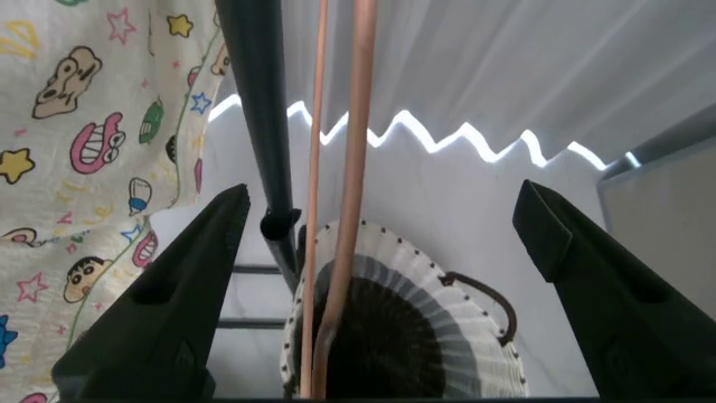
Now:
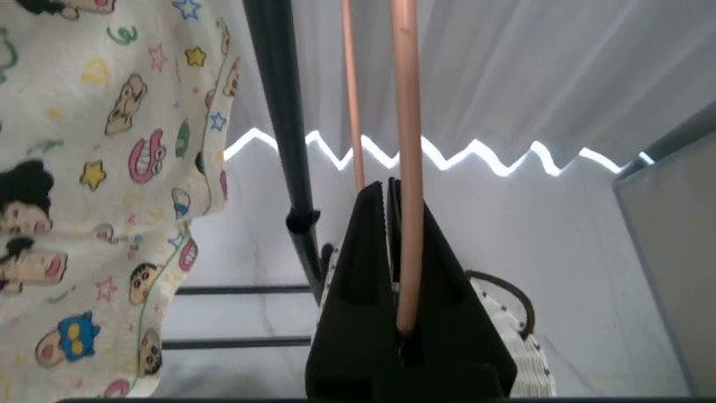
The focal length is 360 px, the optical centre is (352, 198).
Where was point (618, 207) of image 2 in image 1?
[599, 204]
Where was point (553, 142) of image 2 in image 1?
[544, 133]
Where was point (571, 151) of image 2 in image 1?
[560, 144]
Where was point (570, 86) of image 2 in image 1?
[570, 78]
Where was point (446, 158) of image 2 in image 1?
[436, 141]
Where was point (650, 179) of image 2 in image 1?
[635, 182]
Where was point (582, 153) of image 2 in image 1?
[570, 147]
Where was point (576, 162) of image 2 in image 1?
[564, 155]
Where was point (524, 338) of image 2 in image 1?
[502, 345]
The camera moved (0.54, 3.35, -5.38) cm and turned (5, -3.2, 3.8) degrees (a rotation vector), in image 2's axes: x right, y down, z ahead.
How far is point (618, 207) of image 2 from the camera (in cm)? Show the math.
In image 1: (599, 204)
Lens distortion: small
Without the rotation = (599, 204) rotated by (-5, 3.2, -3.8) degrees = (632, 219)
Shift in x = 632 − 618 = 14 px
Pixels from centre = 632 − 352 = 280 px
Depth = (focal length × move right − pixels from centre × move ahead) ÷ shift = (360 × 0.54 − 280 × (-5.38)) ÷ 14 = (194.4 − (-1506.4)) ÷ 14 = 1700.8 ÷ 14 = 121.5 cm
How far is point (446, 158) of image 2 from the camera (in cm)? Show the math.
In image 1: (436, 141)
Lens distortion: small
Without the rotation = (436, 141) rotated by (-5, 3.2, -3.8) degrees = (454, 166)
Shift in x = 454 − 446 = 8 px, too small to triangulate
Depth by eye ≈ 122.6 cm
